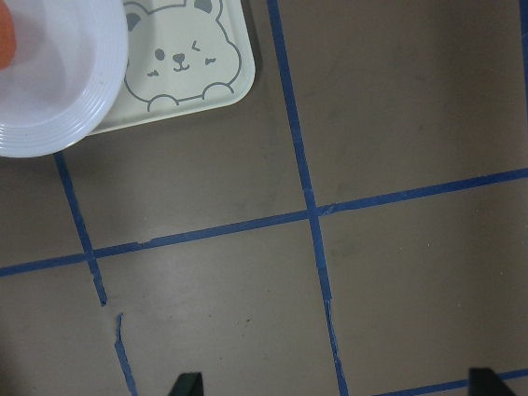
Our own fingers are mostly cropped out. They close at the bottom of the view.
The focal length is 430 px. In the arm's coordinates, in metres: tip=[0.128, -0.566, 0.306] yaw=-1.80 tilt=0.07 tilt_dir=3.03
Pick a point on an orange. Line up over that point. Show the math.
Orange: at (6, 27)
Spot straight below the gripper: (309, 225)
Offset right in the image ≈ -0.278 m
Offset up in the image ≈ 0.200 m
Image right, in the arm's axes = (cos(yaw), sin(yaw)) = (cos(-1.80), sin(-1.80)) = (-0.227, -0.974)
Image up, in the arm's axes = (-sin(yaw), cos(yaw)) = (0.974, -0.227)
Move = offset right * image right + offset up * image up = -0.278 * (-0.227, -0.974) + 0.200 * (0.974, -0.227) = (0.258, 0.225) m
New position = tip + move = (0.128, -0.566) + (0.258, 0.225) = (0.386, -0.341) m
Distance to move = sqrt(0.258^2 + 0.225^2) = 0.342 m
Lined up to begin with (within 0.02 m)? 0.342 >= 0.02, so no
